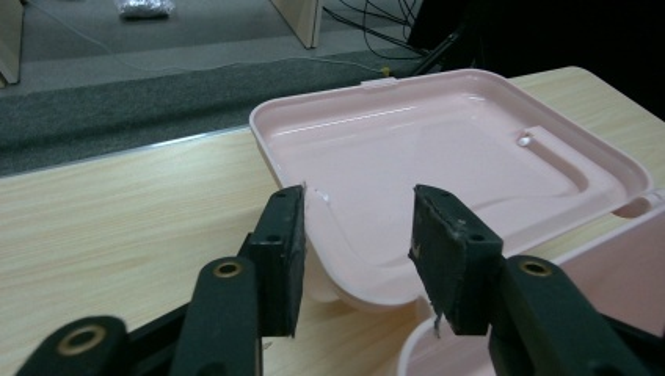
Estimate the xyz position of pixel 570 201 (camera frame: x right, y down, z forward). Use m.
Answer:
(0.146, 0.008, 0.208)

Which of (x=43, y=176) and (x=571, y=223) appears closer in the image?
(x=571, y=223)

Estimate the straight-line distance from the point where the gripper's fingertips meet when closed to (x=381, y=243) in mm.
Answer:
88

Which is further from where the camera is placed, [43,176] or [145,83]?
[145,83]

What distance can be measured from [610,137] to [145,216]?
550 mm

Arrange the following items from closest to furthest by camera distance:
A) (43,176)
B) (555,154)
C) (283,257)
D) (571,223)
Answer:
(283,257), (571,223), (555,154), (43,176)

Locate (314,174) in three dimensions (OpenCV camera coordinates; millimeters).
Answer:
(-12, -9, 225)

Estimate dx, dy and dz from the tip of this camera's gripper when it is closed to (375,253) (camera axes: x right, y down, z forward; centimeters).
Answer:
(1.5, 2.9, 7.8)

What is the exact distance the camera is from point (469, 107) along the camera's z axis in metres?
0.29

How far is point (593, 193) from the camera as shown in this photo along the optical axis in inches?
8.32

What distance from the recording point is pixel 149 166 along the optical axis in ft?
1.00

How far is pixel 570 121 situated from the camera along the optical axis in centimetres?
24.2

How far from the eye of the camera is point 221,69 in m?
1.43

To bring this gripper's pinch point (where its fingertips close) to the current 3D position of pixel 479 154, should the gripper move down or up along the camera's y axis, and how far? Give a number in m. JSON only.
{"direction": "up", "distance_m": 0.033}

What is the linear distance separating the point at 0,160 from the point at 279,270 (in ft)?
4.42

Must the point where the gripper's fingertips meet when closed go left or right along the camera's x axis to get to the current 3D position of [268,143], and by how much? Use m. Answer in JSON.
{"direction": "left", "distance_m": 0.053}

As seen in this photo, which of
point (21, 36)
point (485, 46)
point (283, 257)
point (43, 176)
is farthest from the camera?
point (21, 36)

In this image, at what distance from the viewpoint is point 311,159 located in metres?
0.23

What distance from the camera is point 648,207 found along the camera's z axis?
19.1 centimetres

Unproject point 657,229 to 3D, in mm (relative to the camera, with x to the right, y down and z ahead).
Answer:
(193, 24, 200)

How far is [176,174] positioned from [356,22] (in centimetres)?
171.4

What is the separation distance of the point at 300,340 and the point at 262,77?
53.70 inches

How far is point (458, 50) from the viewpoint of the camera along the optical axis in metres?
1.29

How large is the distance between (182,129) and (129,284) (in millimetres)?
1063

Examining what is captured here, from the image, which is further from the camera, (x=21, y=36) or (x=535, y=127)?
(x=21, y=36)

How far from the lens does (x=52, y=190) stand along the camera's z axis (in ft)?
0.91

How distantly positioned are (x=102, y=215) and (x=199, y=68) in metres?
1.31
